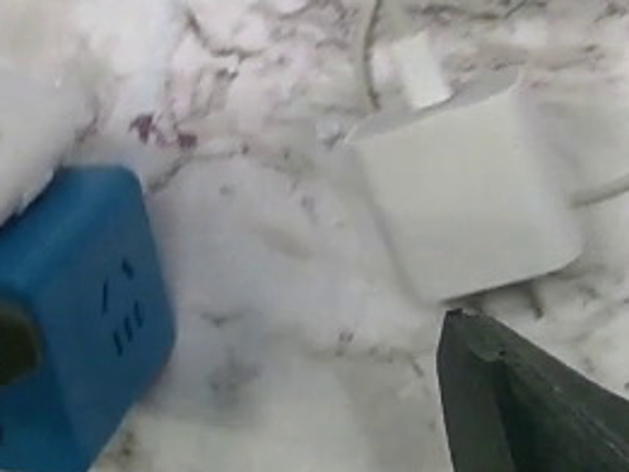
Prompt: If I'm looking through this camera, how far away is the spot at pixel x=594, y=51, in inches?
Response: About 9.3 inches

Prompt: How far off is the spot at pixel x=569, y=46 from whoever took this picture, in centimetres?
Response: About 23.9 centimetres

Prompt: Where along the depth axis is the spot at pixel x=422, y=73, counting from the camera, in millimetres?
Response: About 213 millimetres

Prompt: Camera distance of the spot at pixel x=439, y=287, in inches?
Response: About 8.7 inches

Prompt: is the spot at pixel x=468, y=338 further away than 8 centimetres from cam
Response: Yes

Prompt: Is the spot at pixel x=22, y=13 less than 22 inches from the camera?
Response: Yes

